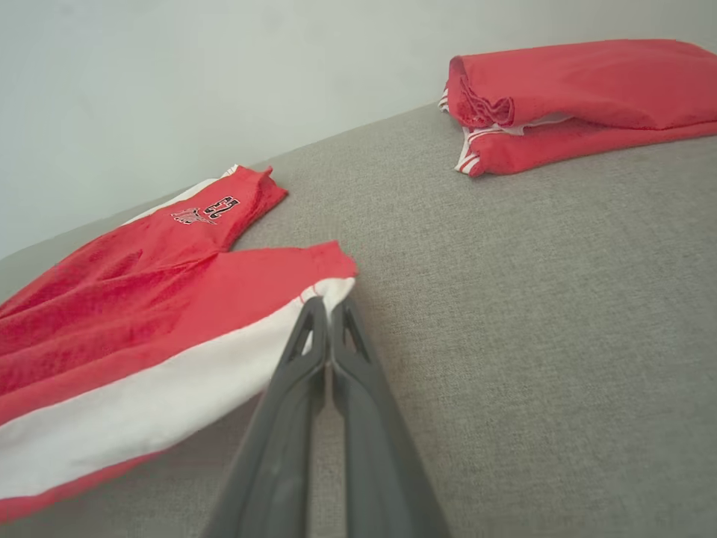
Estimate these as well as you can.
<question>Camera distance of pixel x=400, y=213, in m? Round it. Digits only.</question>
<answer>0.27</answer>
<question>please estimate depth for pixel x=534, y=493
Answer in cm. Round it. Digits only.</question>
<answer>13</answer>
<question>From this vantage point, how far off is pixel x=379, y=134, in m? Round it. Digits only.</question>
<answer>0.40</answer>
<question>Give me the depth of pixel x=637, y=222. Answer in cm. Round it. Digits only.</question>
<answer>21</answer>
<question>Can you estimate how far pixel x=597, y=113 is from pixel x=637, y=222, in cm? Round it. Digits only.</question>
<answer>9</answer>
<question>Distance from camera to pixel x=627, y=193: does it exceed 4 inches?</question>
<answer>Yes.</answer>
